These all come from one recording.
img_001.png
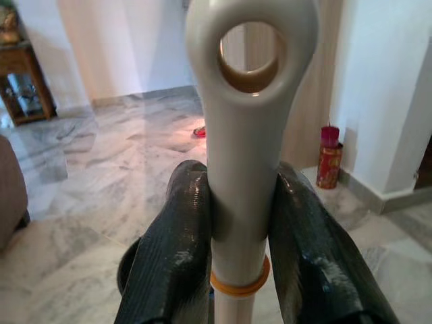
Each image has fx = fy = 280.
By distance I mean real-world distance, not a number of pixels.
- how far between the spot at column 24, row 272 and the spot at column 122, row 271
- about 61.2cm
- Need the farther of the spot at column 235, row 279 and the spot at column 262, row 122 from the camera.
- the spot at column 235, row 279
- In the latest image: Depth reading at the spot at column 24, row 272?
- about 102.3cm
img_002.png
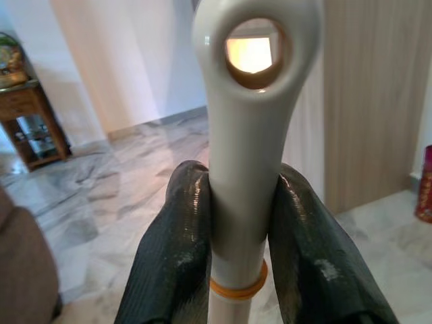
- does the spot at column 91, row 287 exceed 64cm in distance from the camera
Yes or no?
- yes
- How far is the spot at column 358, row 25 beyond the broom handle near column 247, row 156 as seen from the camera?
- about 75.5cm
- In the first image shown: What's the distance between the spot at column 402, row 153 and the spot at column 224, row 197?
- about 112.3cm
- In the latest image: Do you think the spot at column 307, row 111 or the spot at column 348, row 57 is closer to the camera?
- the spot at column 348, row 57
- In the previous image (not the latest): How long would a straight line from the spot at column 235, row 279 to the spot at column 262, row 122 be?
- about 6.3cm
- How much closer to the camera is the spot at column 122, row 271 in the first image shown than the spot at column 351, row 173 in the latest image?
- 38.2cm
